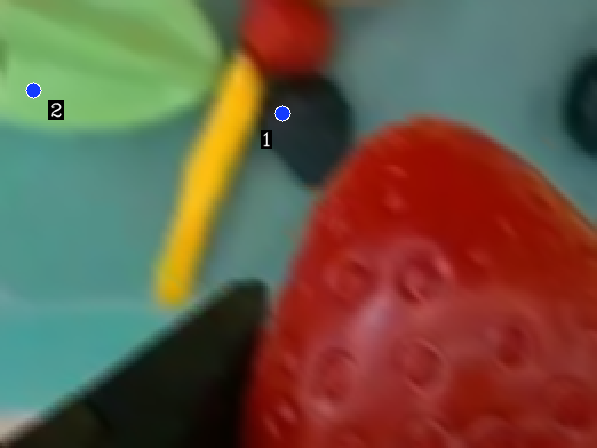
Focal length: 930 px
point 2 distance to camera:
20.9 cm
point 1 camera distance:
21.6 cm
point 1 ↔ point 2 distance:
5.6 cm
